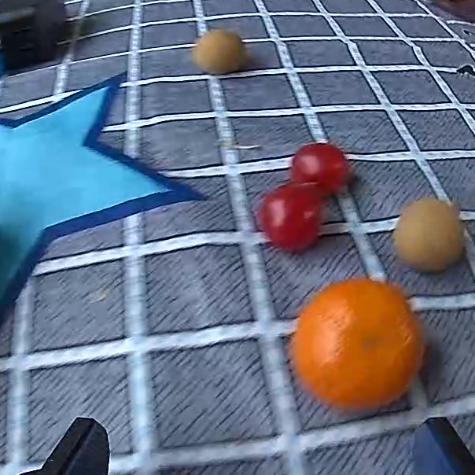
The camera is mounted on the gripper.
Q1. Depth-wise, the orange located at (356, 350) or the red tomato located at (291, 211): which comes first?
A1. orange

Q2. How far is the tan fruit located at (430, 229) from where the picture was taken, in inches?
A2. 6.2

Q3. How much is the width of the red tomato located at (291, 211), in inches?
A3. 0.9

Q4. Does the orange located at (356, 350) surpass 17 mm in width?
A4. yes

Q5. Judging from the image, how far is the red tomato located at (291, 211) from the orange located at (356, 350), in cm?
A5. 6.2

